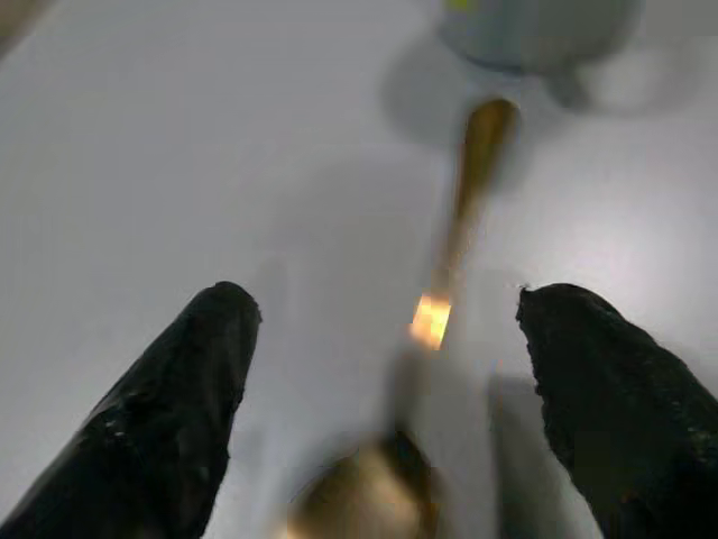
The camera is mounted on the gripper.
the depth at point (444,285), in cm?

14.5 cm, roughly.

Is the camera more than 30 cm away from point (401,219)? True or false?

false

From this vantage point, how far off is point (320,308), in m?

0.152 m from the camera.

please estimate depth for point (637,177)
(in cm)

The depth is 14.8 cm.

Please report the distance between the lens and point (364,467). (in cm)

Estimated at 12.4 cm.

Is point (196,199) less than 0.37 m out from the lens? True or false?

true

